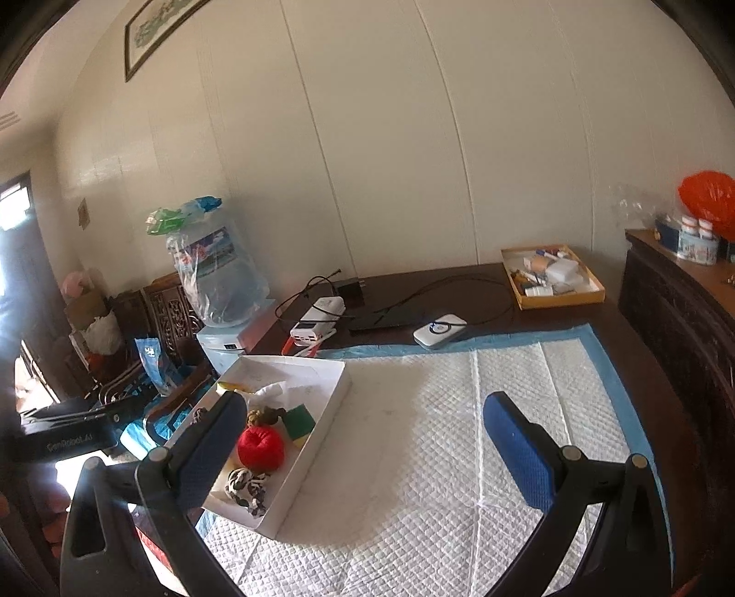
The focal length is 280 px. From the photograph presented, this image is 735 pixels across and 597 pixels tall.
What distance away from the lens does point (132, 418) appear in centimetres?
101.6

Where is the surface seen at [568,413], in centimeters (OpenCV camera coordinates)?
(26.6, 13.5, 28.4)

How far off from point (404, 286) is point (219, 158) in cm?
79.0

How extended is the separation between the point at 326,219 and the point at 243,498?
2.531 ft

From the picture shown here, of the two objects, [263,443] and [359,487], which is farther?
[263,443]

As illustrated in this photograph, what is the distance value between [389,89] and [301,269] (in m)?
0.647

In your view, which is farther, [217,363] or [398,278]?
[217,363]

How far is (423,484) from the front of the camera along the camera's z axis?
0.897 ft

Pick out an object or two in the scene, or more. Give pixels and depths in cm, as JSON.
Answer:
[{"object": "red ball", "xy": [260, 448], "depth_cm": 31.4}, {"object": "tray", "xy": [340, 391], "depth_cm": 41.8}]

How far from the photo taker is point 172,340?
1234 millimetres

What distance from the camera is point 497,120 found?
559 millimetres

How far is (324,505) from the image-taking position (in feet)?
0.898

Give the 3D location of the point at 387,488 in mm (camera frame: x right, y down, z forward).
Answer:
(25, 204, 280)

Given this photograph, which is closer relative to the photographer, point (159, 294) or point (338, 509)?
point (338, 509)

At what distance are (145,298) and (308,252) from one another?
113.5 cm

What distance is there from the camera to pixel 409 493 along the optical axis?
0.267 metres

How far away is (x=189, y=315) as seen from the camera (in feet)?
3.758

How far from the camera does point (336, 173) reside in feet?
2.489
